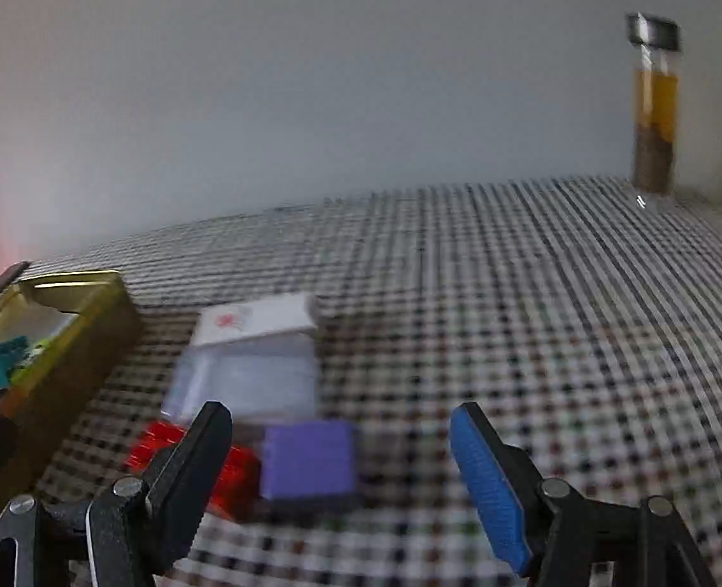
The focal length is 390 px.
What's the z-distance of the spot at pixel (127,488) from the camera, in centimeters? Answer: 6.4cm
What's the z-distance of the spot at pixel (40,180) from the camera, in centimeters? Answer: 46.5cm
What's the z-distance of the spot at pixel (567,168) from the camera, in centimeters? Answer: 42.2cm
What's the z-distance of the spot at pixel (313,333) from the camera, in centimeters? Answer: 21.5cm
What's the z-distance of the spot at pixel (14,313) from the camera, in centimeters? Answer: 29.2cm
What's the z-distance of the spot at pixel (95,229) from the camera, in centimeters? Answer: 51.3cm
